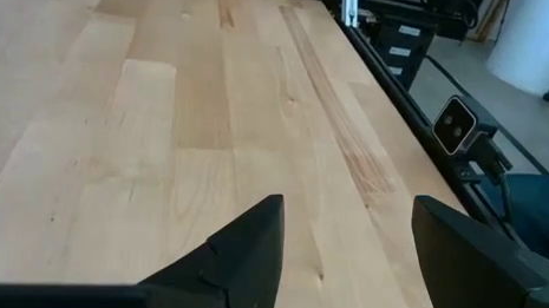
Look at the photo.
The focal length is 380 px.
camera-to-pixel column 481, row 165 distance: 31.9 cm
camera-to-pixel column 437, row 213 distance: 8.9 cm
camera-to-pixel column 346, row 120 distance: 37.6 cm
camera-to-pixel column 197, row 159 distance: 28.9 cm
camera-to-pixel column 152, row 73 distance: 36.8 cm
camera-to-pixel column 208, row 118 distance: 33.1 cm
distance camera to pixel column 322, row 183: 29.6 cm
